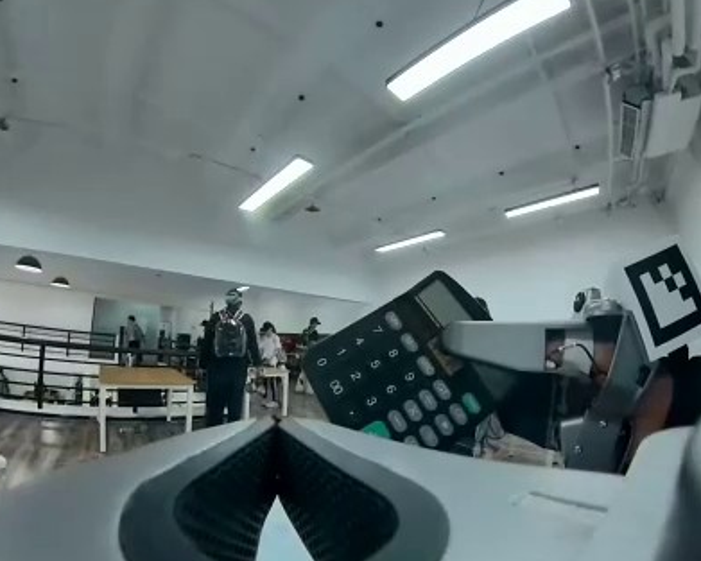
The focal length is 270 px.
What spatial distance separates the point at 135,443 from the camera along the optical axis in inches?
75.96

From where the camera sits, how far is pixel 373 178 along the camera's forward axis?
3752mm

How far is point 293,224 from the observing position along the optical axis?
4954 millimetres

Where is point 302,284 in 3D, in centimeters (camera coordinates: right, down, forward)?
(-90.0, 6.5, 505.3)

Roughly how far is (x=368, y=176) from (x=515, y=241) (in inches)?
121.21

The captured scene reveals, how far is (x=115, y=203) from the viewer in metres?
2.781

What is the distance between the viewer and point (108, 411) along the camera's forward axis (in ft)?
7.725

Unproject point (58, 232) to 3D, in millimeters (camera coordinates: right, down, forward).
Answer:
(-3672, -688, 2176)

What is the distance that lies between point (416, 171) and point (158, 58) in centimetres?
325.0

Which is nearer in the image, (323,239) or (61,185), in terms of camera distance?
(61,185)

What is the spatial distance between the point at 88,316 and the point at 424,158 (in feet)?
26.175

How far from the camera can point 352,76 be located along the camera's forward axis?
2.271 meters

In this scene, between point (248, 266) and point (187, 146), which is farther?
point (248, 266)

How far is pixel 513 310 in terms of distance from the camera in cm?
472.2

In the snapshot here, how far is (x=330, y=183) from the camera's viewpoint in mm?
3792

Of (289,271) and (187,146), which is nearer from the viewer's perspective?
(187,146)

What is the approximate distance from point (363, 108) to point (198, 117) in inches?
71.55

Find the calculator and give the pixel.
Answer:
(407,371)
